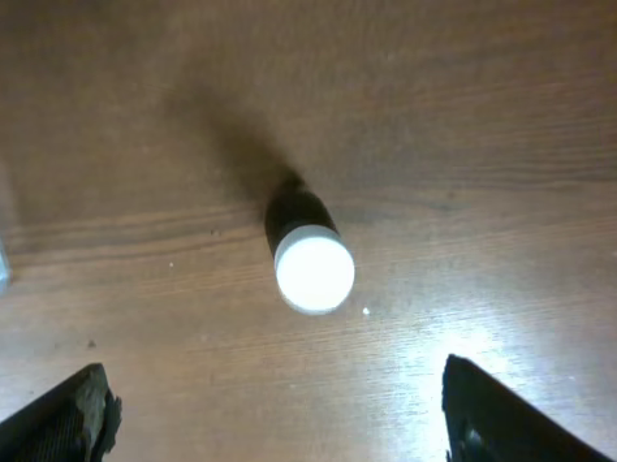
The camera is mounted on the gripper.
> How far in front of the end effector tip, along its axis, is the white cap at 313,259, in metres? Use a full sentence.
The axial distance from the jaws to the white cap at 313,259 is 0.069m.
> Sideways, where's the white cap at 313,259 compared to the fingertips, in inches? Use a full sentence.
With respect to the gripper tips, the lateral displacement of the white cap at 313,259 is 0.8in to the right.
